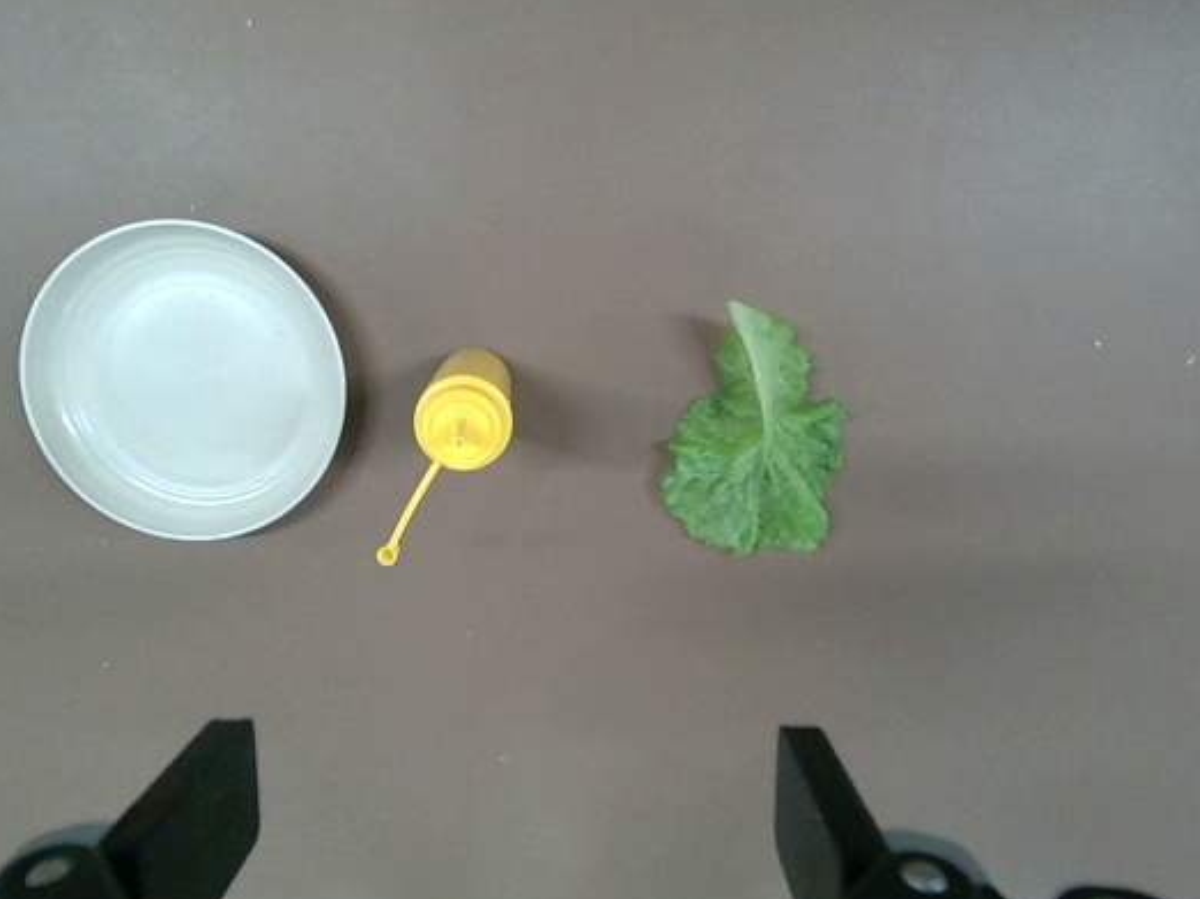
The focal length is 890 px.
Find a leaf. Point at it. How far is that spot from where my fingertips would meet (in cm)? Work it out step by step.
Where the fingertips would meet: pixel (524, 746), depth ~ 16.4 cm
Leaf: pixel (757, 447), depth ~ 56.0 cm
Ahead = object depth - fingertip depth = 56.0 - 16.4 = 39.6 cm
Right of the fingertips ~ 12.1 cm
Down from the fingertips ~ -4.4 cm
Straight-line distance = sqrt(ahead**2 + right**2 + down**2) = sqrt(39.6**2 + 12.1**2 + (-4.4)**2) = 41.6 cm
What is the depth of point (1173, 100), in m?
0.549
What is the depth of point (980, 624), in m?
0.611
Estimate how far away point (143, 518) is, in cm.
56.8
